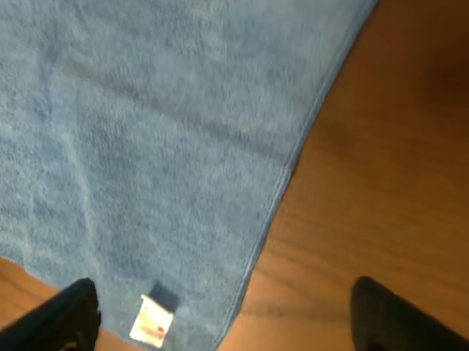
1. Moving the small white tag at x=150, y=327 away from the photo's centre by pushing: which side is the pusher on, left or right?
right
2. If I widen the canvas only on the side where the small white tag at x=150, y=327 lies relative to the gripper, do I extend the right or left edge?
left
